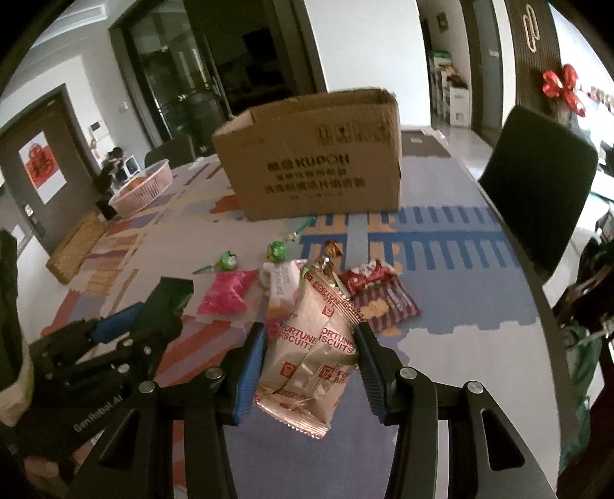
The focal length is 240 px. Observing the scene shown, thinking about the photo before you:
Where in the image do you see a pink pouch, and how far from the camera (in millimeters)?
[226, 294], 233 millimeters

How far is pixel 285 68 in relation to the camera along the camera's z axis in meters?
1.225

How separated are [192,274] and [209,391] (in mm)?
285

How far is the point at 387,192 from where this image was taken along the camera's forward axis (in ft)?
0.919

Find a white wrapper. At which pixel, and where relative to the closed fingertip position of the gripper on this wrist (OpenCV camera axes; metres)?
(278, 278), offset (-0.032, -0.022, 0.103)

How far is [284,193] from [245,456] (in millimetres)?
308

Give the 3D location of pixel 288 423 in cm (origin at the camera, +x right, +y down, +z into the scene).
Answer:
(-1.1, 8.1, 10.1)

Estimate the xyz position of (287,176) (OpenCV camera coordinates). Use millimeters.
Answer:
(-29, -113, 288)

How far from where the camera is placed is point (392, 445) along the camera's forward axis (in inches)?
5.21

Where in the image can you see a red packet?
(367, 276)

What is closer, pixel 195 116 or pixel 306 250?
pixel 306 250

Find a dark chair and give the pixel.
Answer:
[537,180]

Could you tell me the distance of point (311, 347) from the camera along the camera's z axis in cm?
10.2

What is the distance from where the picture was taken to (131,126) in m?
1.379

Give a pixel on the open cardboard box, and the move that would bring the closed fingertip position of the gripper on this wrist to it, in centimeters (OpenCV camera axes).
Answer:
[311,161], offset (0.0, -16.0, 13.7)

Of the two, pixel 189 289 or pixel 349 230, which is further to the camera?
pixel 349 230

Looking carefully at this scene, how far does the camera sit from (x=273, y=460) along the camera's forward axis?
140 mm

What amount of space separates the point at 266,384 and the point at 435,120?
3.963 metres

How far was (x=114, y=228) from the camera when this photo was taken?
575 mm

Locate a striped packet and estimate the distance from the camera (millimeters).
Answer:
(384, 305), 208 millimeters

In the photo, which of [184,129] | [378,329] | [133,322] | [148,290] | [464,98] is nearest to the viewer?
[133,322]

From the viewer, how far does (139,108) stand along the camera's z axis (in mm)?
1262

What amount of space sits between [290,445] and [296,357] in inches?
4.45
